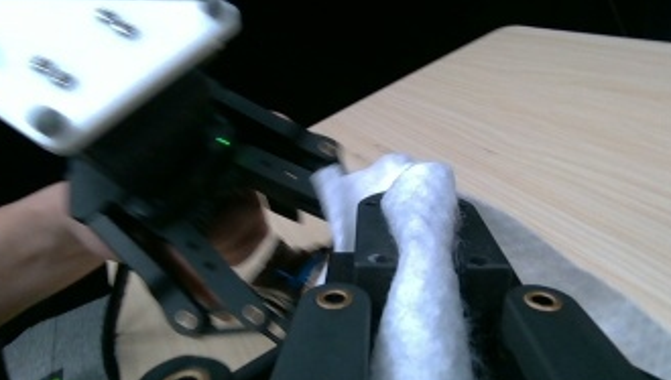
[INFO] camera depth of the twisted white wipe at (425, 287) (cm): 7
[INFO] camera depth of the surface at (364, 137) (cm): 49
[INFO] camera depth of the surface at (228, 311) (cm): 15
